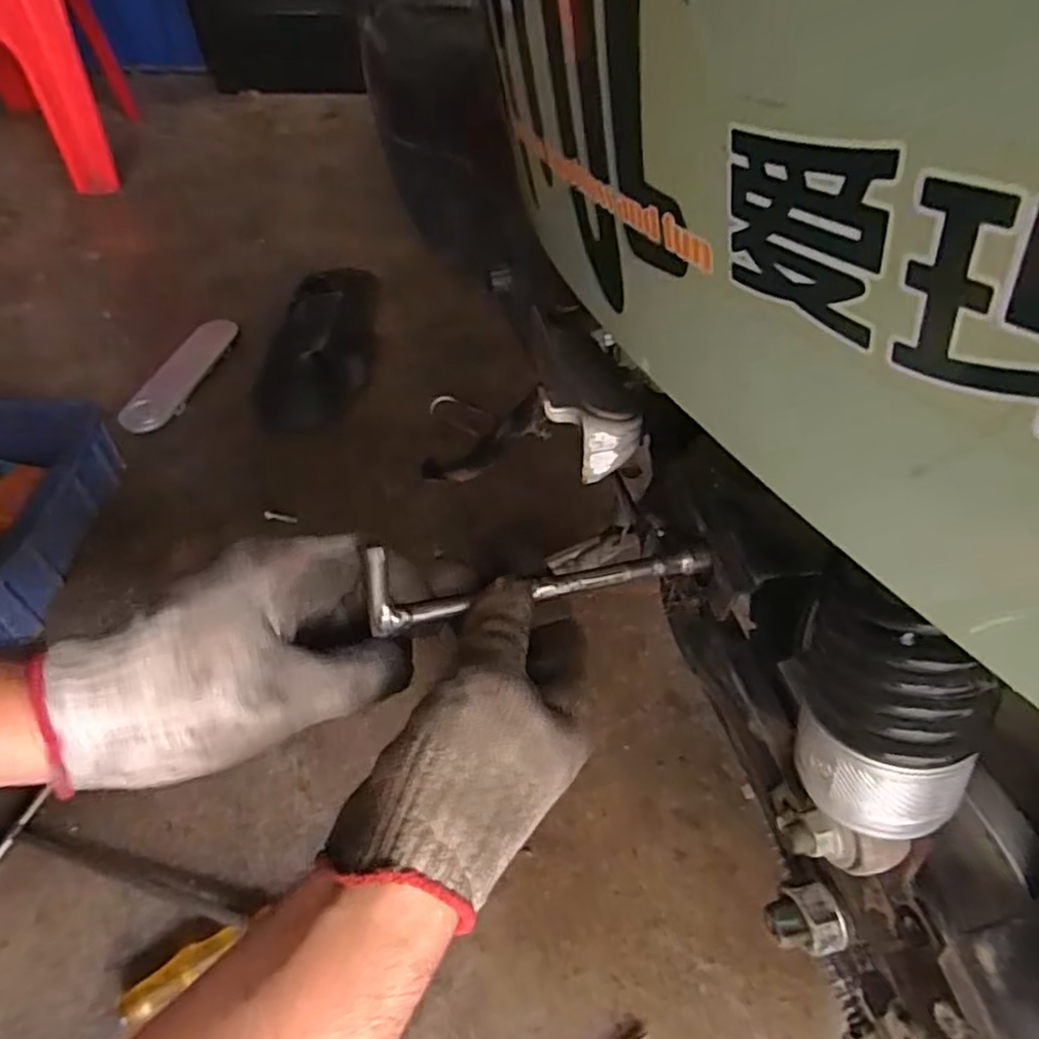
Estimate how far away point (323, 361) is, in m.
0.822
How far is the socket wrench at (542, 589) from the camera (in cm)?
29.5
